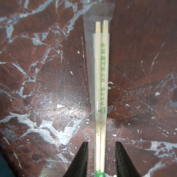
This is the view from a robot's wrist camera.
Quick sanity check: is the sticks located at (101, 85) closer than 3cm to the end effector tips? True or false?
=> false
